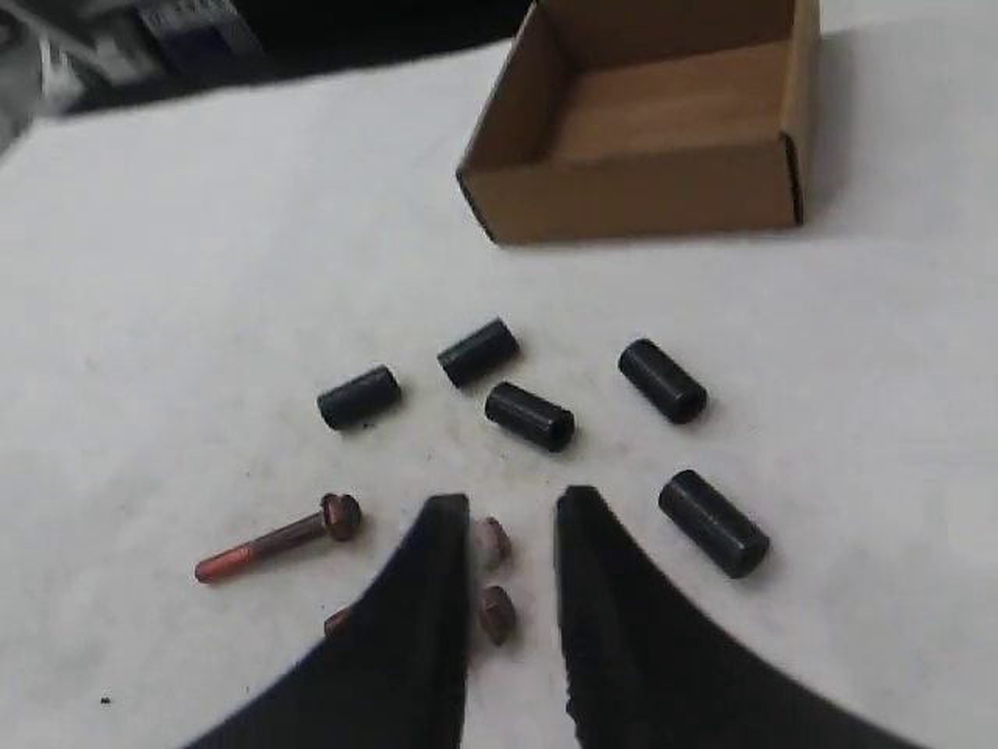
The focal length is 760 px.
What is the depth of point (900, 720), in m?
0.21
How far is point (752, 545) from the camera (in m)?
0.23
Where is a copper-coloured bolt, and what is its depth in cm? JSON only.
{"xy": [496, 612], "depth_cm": 25.0}
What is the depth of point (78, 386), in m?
0.41
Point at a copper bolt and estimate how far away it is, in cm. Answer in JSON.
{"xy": [337, 518], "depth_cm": 28.9}
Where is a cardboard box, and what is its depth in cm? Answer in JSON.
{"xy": [640, 116], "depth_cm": 40.1}
